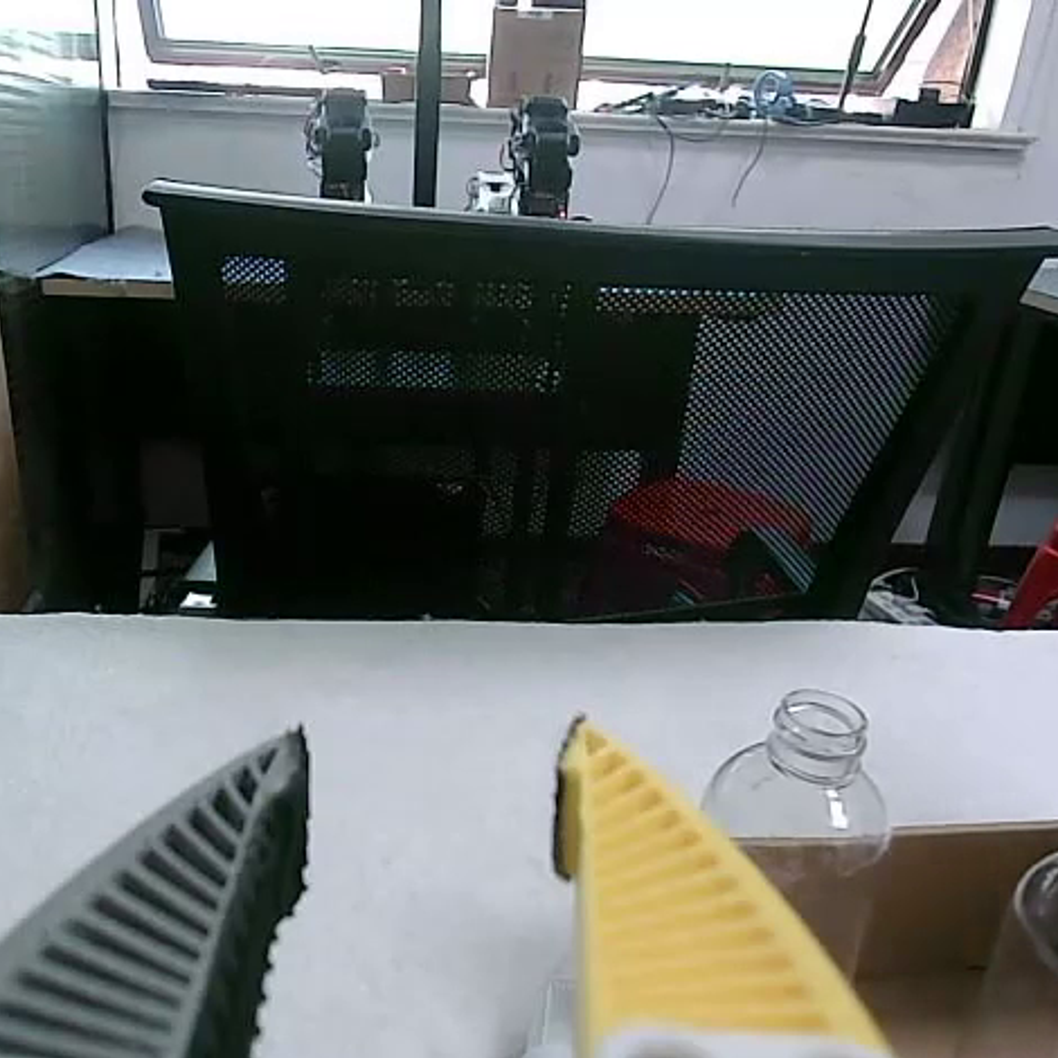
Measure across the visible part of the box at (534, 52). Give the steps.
True size ≈ 17.2 cm
Edges: (489, 52), (579, 52)
Size in the image = 579 − 489 = 90 px
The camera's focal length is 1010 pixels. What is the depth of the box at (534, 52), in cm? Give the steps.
Depth = focal length × true size ÷ size in the image = 1010 × 17.2 ÷ 90 = 193.0 cm
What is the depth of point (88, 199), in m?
1.768
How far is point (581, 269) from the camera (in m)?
0.492
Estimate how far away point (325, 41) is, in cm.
208.4
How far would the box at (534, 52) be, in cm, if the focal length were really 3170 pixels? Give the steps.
Depth = focal length × true size ÷ size in the image = 3170 × 17.2 ÷ 90 = 605.8 cm
